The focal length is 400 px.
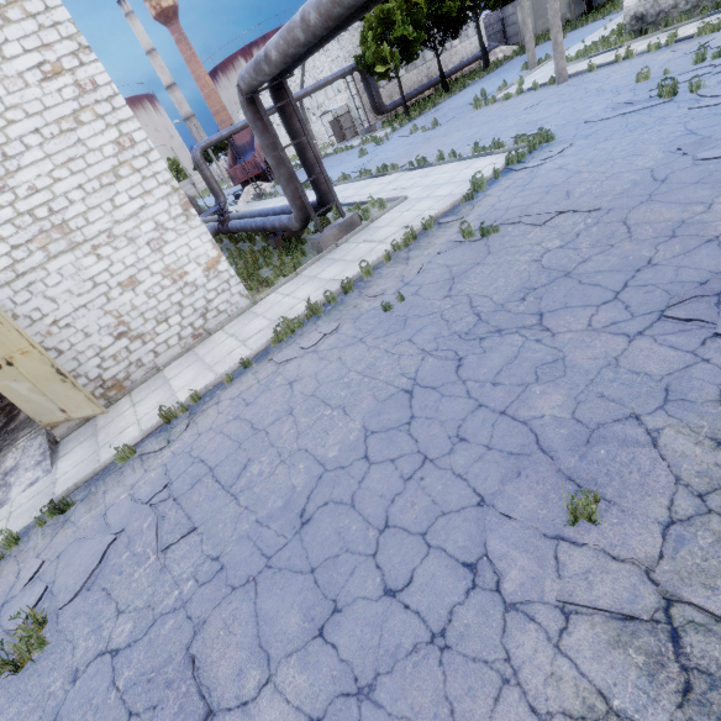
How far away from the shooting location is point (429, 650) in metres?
3.32

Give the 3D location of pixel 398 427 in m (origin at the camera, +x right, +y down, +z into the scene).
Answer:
(0.51, 0.93, 5.47)

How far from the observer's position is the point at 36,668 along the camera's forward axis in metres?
4.68

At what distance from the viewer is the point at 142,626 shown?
4.60m

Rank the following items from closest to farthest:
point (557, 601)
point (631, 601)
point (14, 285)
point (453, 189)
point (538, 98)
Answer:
point (631, 601) < point (557, 601) < point (14, 285) < point (453, 189) < point (538, 98)

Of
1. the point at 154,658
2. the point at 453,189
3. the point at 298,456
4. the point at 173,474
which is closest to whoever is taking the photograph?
the point at 154,658

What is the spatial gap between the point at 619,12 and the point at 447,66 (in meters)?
15.9

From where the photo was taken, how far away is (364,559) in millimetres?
4159

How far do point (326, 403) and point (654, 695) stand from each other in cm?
489

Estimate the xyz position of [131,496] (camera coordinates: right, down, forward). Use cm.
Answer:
(-400, 237, 675)

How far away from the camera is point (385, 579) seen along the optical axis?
3.91 metres

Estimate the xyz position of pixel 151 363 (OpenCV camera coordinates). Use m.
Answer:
(-6.05, 0.09, 11.19)

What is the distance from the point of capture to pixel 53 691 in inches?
173

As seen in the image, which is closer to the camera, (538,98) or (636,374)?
(636,374)

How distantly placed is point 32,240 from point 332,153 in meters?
31.2

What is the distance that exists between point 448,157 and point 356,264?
28.9 ft

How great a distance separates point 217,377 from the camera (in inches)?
345

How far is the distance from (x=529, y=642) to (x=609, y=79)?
64.8ft

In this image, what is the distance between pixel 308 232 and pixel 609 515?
48.3ft

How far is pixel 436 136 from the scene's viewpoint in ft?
70.0

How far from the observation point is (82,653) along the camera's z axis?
15.2 ft

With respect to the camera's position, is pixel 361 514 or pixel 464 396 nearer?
pixel 361 514

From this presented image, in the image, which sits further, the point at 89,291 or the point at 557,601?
the point at 89,291
